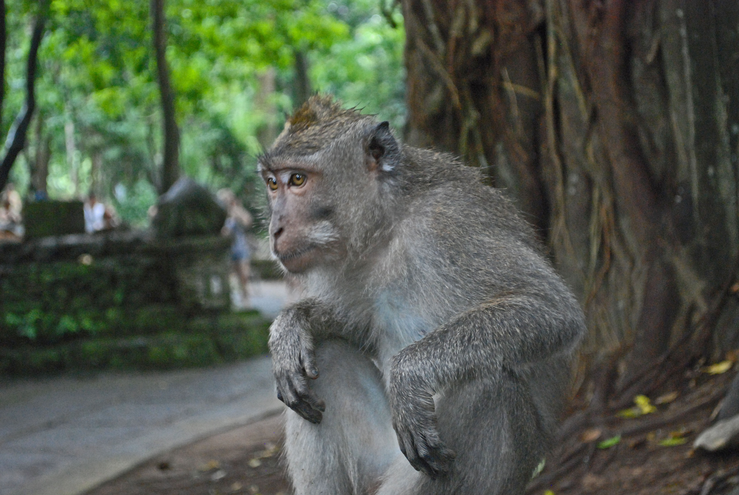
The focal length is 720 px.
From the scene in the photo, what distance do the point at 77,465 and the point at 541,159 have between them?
12.8ft

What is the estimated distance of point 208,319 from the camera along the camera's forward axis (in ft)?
30.4

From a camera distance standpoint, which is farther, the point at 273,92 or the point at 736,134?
the point at 273,92

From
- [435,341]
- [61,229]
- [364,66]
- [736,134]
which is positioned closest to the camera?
[435,341]

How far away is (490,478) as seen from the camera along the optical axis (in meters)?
2.51

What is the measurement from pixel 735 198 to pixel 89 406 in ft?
20.1

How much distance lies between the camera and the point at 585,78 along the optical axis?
4.41m

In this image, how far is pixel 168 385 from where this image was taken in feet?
26.5

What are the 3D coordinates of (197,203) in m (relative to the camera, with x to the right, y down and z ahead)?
(-2.28, -0.59, 9.58)

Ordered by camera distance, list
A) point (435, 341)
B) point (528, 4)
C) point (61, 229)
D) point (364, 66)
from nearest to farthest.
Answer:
point (435, 341) < point (528, 4) < point (61, 229) < point (364, 66)

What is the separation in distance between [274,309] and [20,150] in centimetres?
919

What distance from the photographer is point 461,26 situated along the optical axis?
4852mm

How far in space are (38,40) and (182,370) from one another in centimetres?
420

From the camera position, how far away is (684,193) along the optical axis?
4.00 meters

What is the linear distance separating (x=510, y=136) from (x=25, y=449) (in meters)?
4.46

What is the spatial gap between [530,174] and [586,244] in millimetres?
610

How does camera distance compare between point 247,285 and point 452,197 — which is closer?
point 452,197

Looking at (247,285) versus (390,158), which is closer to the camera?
(390,158)

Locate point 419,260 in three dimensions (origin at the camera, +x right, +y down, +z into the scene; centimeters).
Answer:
(19, 5, 283)

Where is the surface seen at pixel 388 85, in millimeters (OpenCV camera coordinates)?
(634, -5353, 23953)

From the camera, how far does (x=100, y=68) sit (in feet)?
45.4

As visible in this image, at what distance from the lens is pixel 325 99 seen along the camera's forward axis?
10.6 ft

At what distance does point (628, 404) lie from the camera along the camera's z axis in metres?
4.00
